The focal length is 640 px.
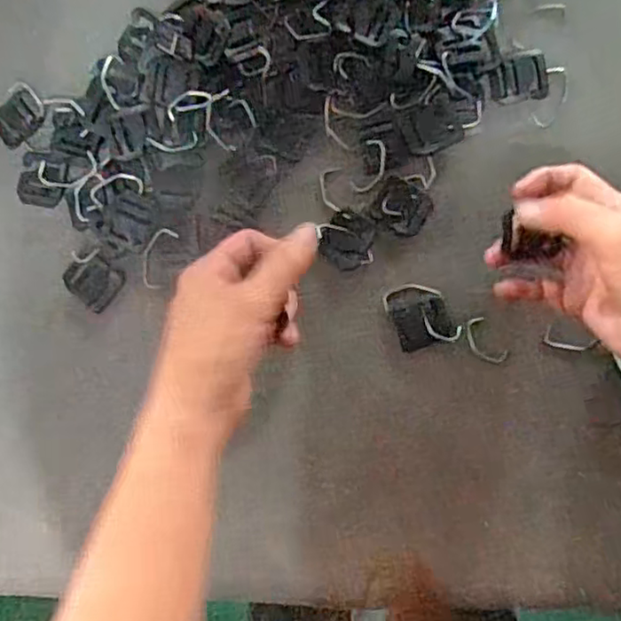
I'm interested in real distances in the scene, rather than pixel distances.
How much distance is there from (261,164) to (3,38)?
0.197m

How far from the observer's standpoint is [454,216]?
1.327 feet

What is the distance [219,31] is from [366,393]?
249 mm

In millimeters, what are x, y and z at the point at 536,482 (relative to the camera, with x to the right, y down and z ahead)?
(144, 110, 410)

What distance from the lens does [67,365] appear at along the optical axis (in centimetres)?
43.1

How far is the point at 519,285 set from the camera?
370 millimetres

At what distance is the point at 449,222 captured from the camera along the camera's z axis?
0.405 meters

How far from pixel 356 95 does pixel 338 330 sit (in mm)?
149

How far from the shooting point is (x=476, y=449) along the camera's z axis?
414 millimetres

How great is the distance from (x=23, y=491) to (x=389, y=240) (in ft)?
0.989

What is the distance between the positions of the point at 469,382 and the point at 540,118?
0.172 m

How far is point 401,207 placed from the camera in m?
0.406

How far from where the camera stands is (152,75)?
0.413m

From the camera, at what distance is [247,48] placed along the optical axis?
0.406 meters

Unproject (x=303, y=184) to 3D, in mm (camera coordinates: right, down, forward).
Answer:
(-4, -81, 412)

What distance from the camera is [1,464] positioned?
444 millimetres

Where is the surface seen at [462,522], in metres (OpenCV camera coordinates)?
(0.099, 0.139, 0.419)

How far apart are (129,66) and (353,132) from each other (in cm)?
15.1
